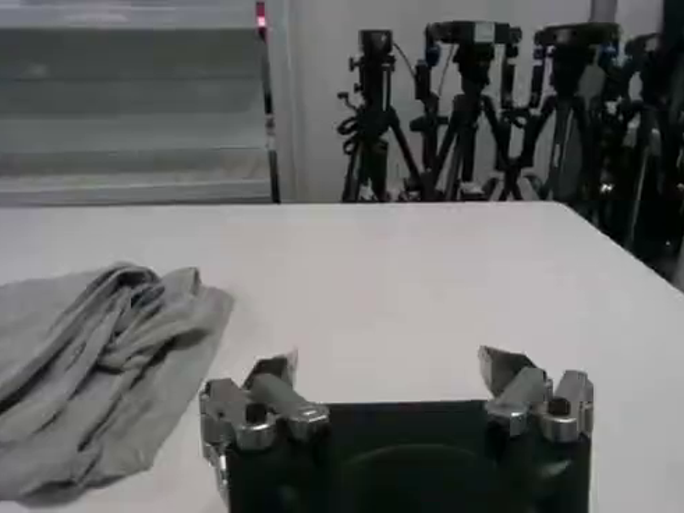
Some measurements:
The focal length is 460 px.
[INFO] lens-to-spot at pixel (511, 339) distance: 0.38 m
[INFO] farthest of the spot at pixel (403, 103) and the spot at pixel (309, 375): The spot at pixel (403, 103)
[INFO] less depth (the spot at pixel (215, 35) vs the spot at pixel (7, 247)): The spot at pixel (7, 247)
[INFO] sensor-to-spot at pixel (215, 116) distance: 1.40 m
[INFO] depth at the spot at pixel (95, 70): 1.35 m
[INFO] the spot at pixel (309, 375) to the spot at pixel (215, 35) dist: 1.24 m
